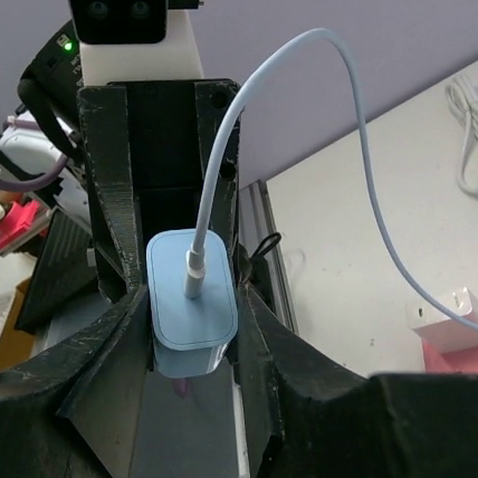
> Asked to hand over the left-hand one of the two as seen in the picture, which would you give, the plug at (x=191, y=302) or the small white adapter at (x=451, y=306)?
The plug.
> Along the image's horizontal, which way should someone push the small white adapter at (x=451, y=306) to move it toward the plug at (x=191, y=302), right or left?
Left.
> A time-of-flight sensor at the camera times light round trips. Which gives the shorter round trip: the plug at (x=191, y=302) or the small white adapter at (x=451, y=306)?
The plug.
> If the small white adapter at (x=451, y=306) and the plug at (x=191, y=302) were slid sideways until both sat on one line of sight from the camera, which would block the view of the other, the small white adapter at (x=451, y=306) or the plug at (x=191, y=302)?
The plug.
